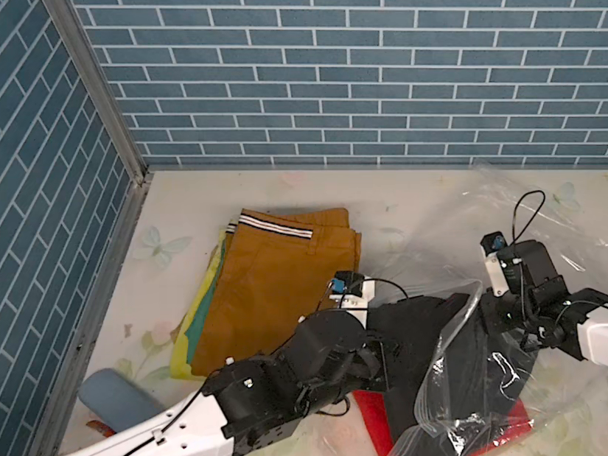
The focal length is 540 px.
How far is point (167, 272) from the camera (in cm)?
106.0
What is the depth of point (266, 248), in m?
0.937
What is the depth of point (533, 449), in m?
0.846
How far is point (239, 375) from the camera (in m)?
0.547
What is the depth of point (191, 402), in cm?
50.4
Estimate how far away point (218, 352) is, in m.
0.841
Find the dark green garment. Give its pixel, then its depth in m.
(193, 339), 0.877 m
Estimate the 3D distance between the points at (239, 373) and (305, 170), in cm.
75.8
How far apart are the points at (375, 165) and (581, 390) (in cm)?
65.9
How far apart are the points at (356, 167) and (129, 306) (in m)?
0.565
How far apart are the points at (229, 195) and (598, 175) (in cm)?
82.9
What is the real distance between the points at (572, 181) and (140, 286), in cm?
94.0
